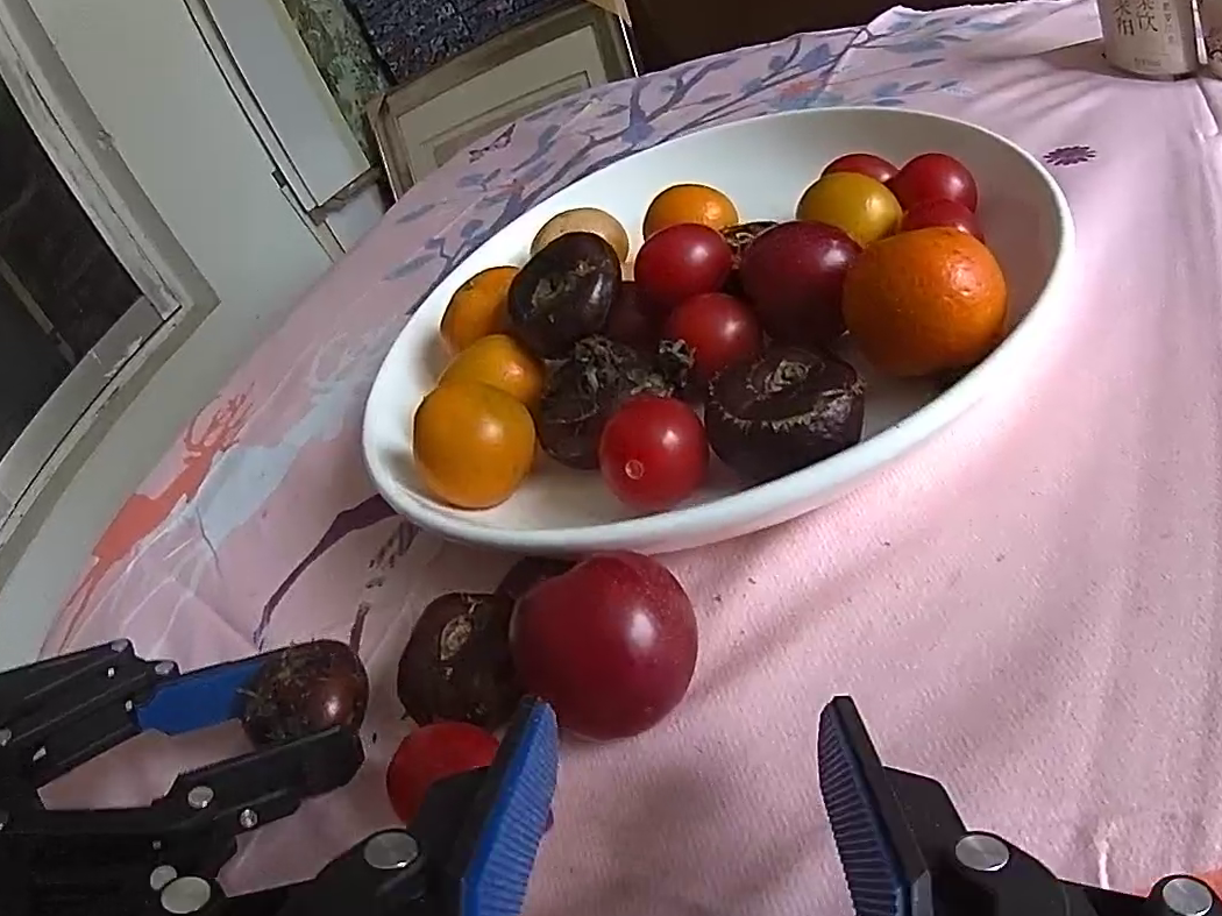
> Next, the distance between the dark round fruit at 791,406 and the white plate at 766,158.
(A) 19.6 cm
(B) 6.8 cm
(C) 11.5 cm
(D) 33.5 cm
(A)
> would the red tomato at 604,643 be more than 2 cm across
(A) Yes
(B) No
(A)
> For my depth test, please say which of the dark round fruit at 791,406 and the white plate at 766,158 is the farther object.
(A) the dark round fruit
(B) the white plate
(B)
